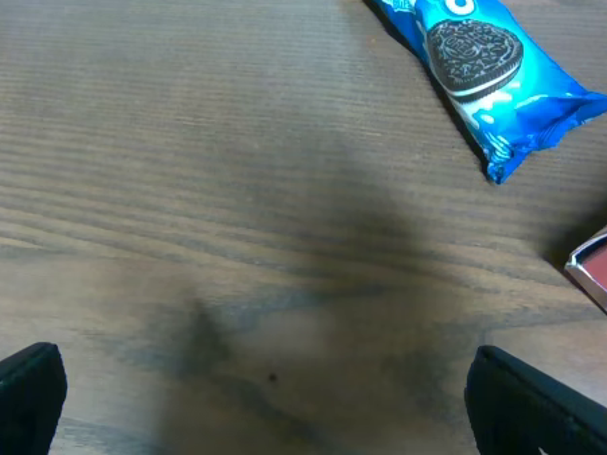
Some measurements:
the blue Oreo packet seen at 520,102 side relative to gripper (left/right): Right.
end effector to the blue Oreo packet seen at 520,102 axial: 113 millimeters.
